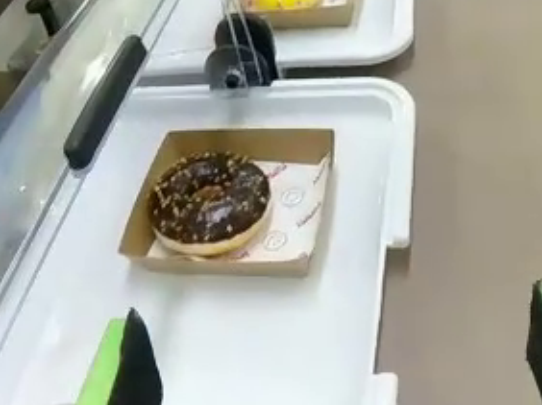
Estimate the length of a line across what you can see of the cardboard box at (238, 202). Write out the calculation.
True size ≈ 14.6 cm
Opposite edges: (135, 202), (329, 202)
Size in the image = 329 - 135 = 194 px
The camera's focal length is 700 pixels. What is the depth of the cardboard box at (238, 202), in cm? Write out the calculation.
Distance from the camera = focal length * true size / size in the image = 700 * 14.6 / 194 = 52.7 cm
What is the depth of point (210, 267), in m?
0.475
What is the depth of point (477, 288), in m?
0.448
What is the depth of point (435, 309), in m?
0.442
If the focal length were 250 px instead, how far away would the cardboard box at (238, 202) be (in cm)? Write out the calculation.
Distance from the camera = focal length * true size / size in the image = 250 * 14.6 / 194 = 18.8 cm
